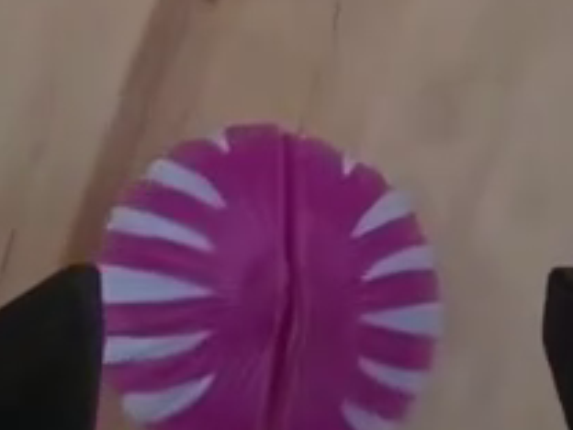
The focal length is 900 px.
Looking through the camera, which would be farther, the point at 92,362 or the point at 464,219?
the point at 464,219

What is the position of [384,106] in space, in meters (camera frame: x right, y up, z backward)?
(0.018, 0.021, -0.169)

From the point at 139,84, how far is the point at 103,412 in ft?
0.191

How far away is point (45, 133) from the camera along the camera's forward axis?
156 millimetres

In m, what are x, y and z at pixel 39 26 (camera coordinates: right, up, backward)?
(-0.045, 0.034, -0.157)

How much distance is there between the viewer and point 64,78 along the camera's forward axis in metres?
0.157

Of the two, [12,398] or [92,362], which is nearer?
[12,398]

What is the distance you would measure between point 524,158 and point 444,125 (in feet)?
0.057

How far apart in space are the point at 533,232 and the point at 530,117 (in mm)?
23

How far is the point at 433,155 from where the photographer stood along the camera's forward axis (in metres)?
0.171

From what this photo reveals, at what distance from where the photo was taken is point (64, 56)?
15.8 centimetres

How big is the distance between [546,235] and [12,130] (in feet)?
0.335

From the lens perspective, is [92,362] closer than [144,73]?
Yes

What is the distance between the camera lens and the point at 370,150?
168 millimetres

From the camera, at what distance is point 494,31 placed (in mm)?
175

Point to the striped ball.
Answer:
(274,299)

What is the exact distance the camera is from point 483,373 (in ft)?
0.559

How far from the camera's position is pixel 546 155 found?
17.6 centimetres
